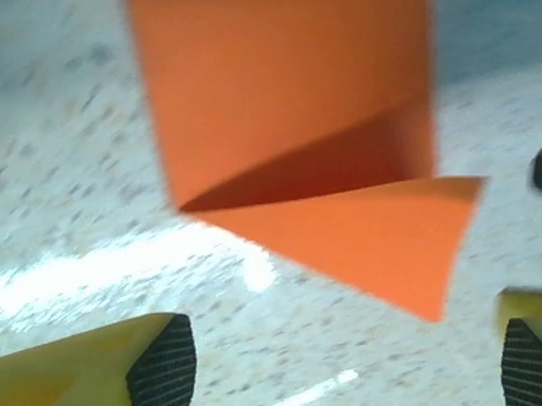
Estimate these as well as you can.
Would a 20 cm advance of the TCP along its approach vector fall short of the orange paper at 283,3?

No

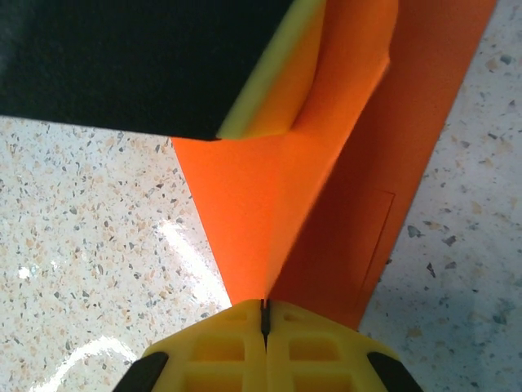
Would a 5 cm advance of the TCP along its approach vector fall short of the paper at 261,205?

No

